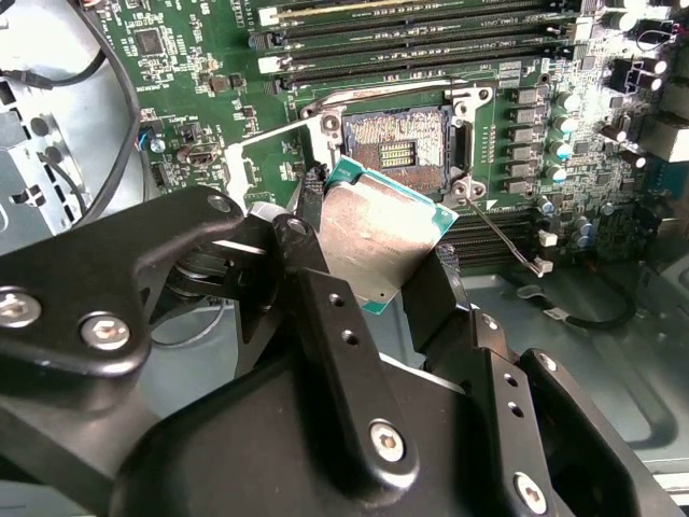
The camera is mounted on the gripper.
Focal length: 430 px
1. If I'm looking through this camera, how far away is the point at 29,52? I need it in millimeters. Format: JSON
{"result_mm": 221}
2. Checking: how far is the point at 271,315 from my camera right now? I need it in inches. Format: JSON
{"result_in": 4.0}
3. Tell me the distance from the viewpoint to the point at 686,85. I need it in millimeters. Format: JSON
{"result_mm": 210}
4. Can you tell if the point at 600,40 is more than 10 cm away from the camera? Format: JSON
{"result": true}
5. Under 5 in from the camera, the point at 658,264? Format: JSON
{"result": false}
